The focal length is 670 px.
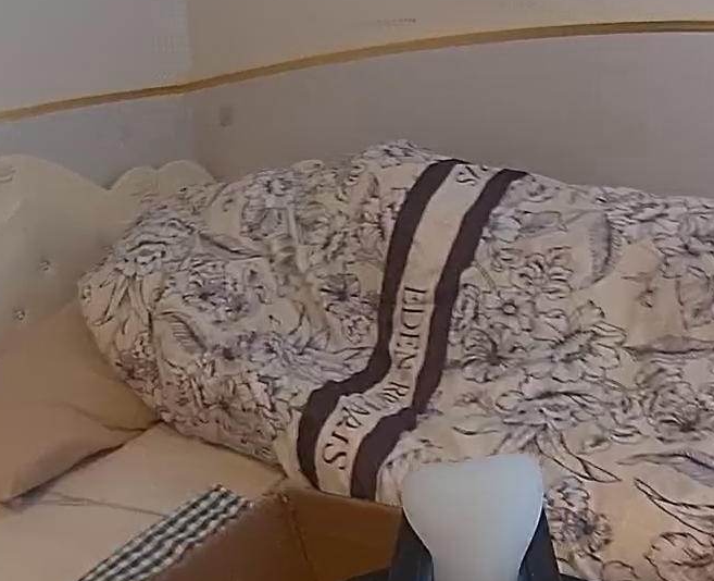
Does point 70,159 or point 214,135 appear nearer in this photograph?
point 70,159

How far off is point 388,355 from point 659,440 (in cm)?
42.8

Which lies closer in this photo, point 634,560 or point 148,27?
point 634,560

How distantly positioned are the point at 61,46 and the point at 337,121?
30.22 inches

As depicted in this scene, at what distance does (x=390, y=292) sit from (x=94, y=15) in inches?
49.11

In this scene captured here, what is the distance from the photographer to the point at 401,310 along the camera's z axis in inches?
38.52

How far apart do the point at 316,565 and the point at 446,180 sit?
0.65m

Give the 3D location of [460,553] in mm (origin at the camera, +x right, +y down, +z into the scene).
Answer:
(15, 41, 98)

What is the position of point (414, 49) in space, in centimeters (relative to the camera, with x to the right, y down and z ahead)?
(11.7, -55.3, 147.0)

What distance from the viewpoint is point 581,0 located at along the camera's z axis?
4.058 ft

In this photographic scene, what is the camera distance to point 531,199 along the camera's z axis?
1013mm

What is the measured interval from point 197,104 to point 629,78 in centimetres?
122.9

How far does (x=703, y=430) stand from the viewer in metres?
0.64

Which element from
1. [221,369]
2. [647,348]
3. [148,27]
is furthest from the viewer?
[148,27]

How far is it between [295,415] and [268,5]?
1.29 meters

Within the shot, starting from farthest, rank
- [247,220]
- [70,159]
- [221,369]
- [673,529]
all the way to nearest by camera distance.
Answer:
[70,159], [247,220], [221,369], [673,529]

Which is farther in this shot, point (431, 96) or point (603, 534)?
point (431, 96)

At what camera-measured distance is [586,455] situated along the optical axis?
2.194ft

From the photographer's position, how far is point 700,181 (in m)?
1.18

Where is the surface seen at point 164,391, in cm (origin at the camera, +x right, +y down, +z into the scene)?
(-30.0, 14.8, 100.0)

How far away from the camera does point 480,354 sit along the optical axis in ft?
2.94

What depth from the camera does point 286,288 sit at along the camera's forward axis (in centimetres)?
108.0

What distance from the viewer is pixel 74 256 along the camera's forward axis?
148.0 cm
